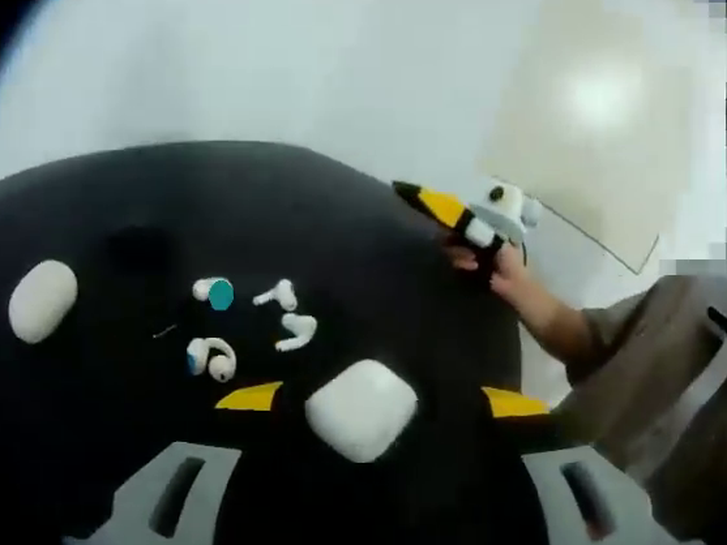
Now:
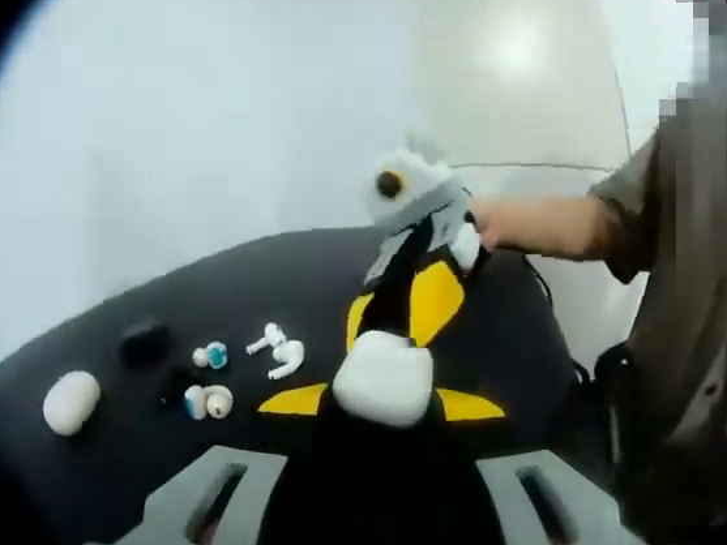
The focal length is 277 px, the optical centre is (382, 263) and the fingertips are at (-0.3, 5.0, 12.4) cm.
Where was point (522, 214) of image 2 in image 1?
[533, 290]
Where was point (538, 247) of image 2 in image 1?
[529, 321]
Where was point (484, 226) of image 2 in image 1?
[503, 272]
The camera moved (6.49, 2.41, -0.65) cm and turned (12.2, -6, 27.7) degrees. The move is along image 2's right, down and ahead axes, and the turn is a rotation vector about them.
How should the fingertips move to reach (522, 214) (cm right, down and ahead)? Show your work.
Same point in image 1: (533, 290)
Lens distortion: too large to triangulate
Estimated depth ≈ 27.2 cm
Right of the camera ≈ 15.4 cm
Down from the camera ≈ -5.4 cm
Offset = (right, down, depth) − fingertips = (15.4, -5.4, 27.2) − (-0.3, 5.0, 12.4) = (15.7, -10.4, 14.8) cm
Between the fingers? no
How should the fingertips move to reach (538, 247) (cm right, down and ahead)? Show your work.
Same point in image 1: (529, 321)
Lens distortion: too large to triangulate
Estimated depth ≈ 27.7 cm
Right of the camera ≈ 17.6 cm
Down from the camera ≈ -1.8 cm
Offset = (right, down, depth) − fingertips = (17.6, -1.8, 27.7) − (-0.3, 5.0, 12.4) = (17.9, -6.8, 15.3) cm
Between the fingers? no
